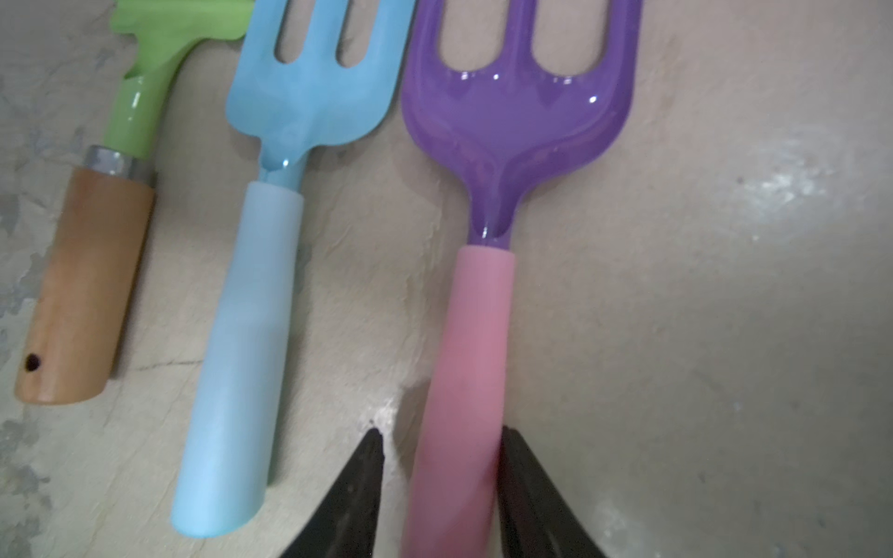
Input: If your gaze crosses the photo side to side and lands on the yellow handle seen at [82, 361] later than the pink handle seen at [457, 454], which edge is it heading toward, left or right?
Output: left
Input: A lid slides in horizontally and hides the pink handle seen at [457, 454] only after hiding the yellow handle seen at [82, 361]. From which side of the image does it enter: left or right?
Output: left
